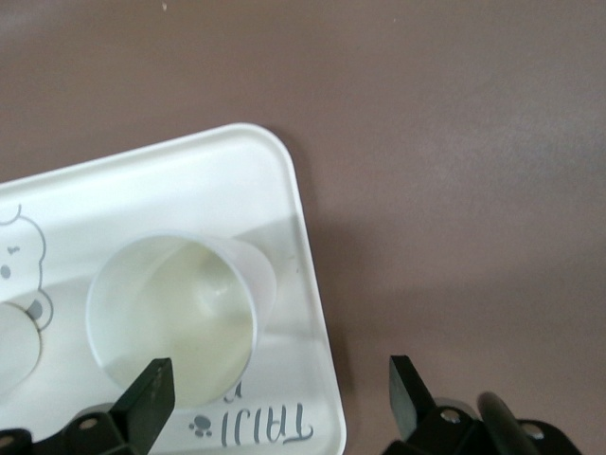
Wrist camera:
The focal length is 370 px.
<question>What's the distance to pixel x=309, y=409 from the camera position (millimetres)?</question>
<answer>230 mm</answer>
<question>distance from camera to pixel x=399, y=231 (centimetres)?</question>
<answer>22.1 cm</answer>
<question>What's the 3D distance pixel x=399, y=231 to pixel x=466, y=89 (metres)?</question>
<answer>0.091 m</answer>
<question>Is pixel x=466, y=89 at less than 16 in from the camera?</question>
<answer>yes</answer>
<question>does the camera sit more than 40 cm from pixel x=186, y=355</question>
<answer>no</answer>
